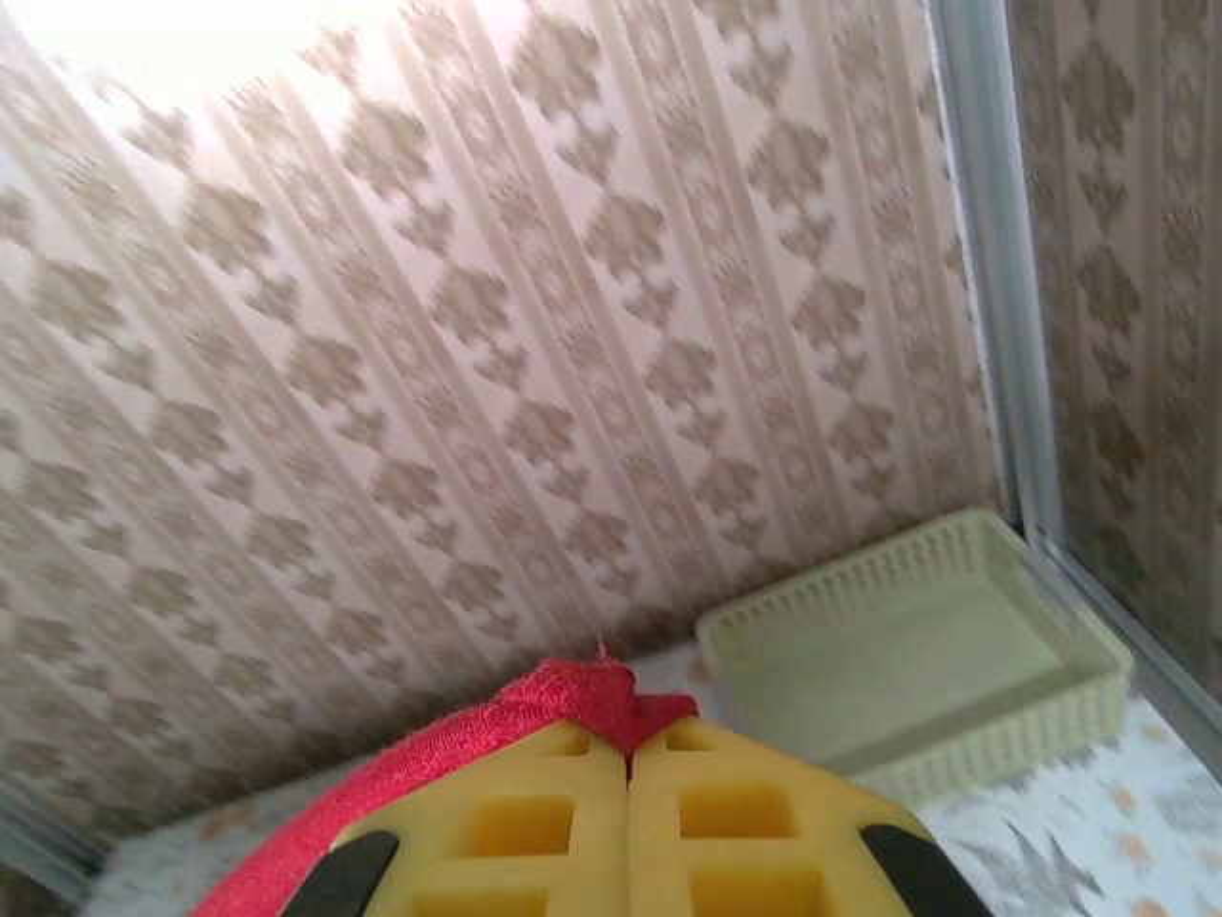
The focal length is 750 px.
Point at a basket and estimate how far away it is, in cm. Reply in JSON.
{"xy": [917, 660], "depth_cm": 68.0}
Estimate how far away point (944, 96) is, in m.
0.574
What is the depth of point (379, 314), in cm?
62.0
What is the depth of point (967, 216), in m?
0.621
